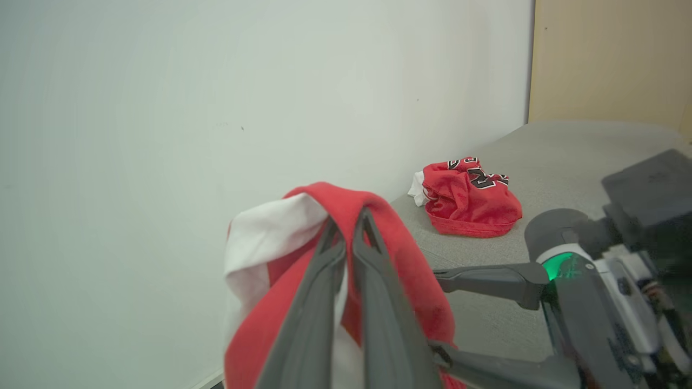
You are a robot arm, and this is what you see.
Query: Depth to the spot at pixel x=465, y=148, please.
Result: ~43.2 in
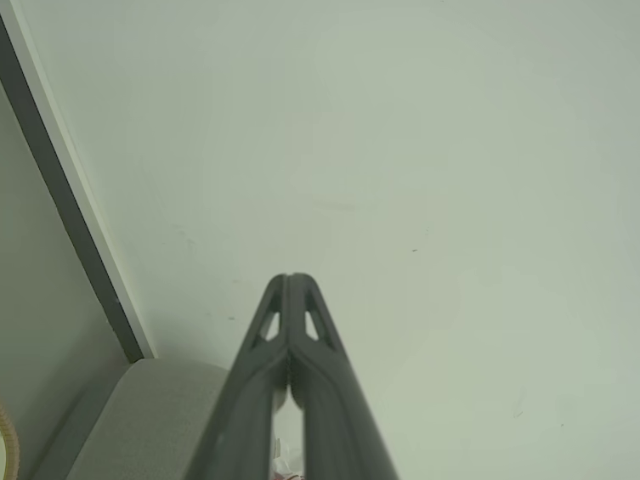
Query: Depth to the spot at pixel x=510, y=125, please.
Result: ~19.6 in
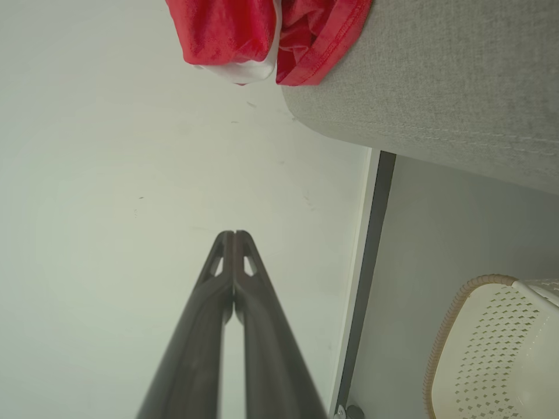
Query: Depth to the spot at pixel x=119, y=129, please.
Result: ~21.2 in
